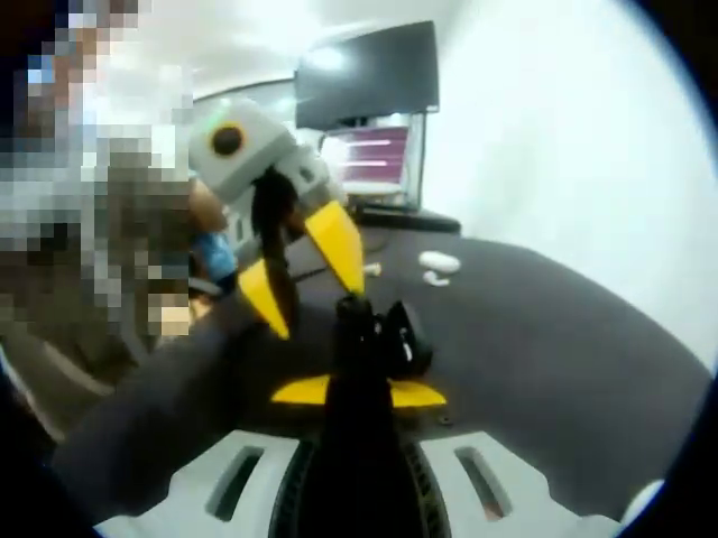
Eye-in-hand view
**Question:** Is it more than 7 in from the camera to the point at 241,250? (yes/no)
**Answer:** No

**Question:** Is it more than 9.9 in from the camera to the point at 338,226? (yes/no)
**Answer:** No

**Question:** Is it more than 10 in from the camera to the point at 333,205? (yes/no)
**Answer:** No

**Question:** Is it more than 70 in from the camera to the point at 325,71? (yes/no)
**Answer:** No

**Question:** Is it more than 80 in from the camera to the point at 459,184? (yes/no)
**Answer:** No

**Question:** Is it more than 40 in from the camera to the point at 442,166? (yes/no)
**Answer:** Yes

